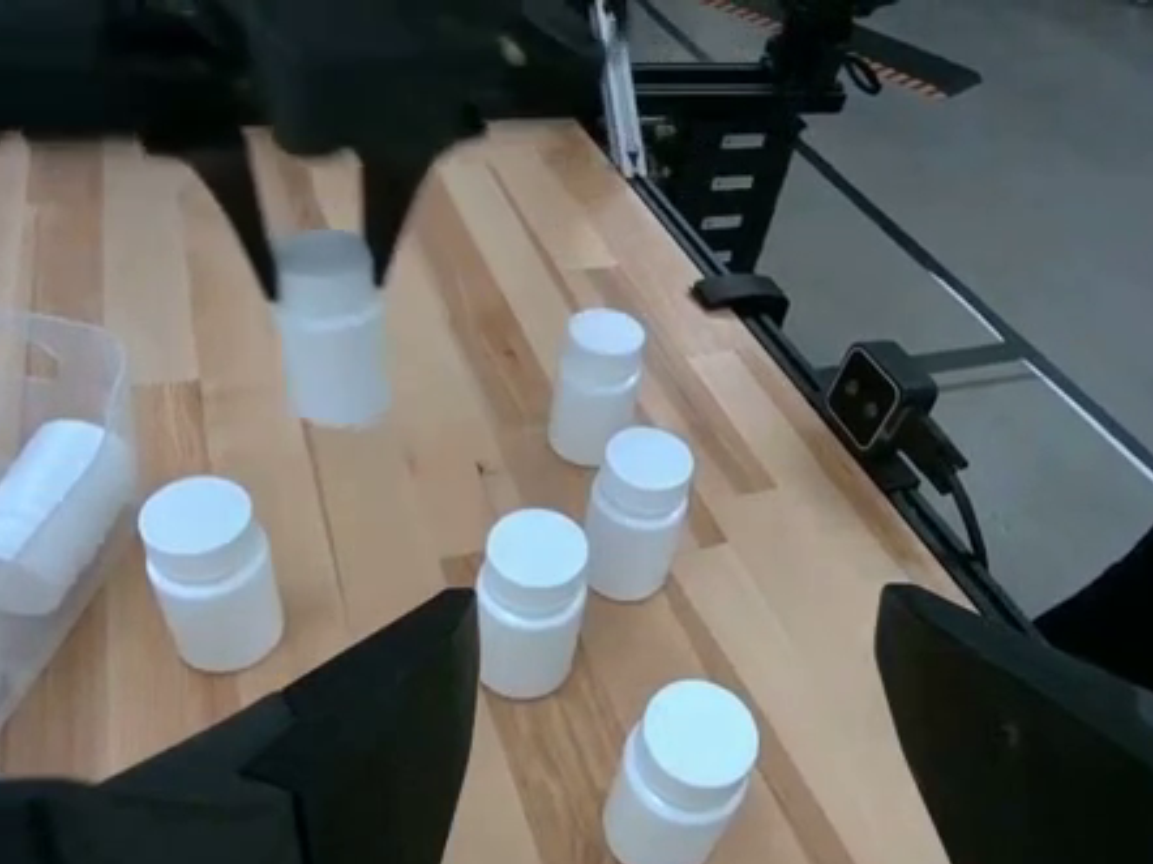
Input: What horizontal direction, left or right, takes the bottle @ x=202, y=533 to the cap @ x=648, y=468 in this picture?
Output: right
Input: Quick check: is the cap @ x=648, y=468 less than 6.5 cm wide?
Output: yep
